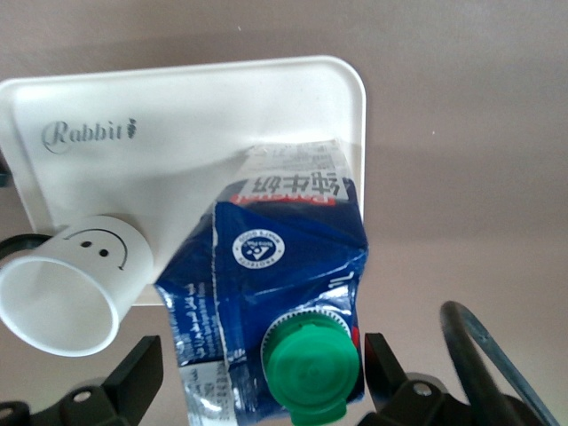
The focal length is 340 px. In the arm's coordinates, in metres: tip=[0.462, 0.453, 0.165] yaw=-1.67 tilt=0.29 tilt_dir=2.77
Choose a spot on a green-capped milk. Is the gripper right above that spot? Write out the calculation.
Green-capped milk: at (276, 266)
Spot straight below the gripper: (286, 210)
Offset right in the picture ~ 0.011 m (measured parallel to the ground, though from here the point appears left of the landing spot)
Offset up in the picture ~ 0.061 m (measured parallel to the ground, though from here the point appears below the landing spot)
Picture right, in the arm's axes = (cos(yaw), sin(yaw)) = (cos(-1.67), sin(-1.67)) = (-0.099, -0.995)
Picture up, in the arm's axes = (-sin(yaw), cos(yaw)) = (0.995, -0.099)
Move = offset right * picture right + offset up * picture up = 0.011 * (-0.099, -0.995) + 0.061 * (0.995, -0.099) = (0.060, -0.017) m
Target = tip + move = (0.462, 0.453) + (0.060, -0.017) = (0.522, 0.436) m
Length of the move = sqrt(0.060**2 + (-0.017)**2) = 0.062 m
Lined up (within 0.02 m)? 0.062 >= 0.02, so no
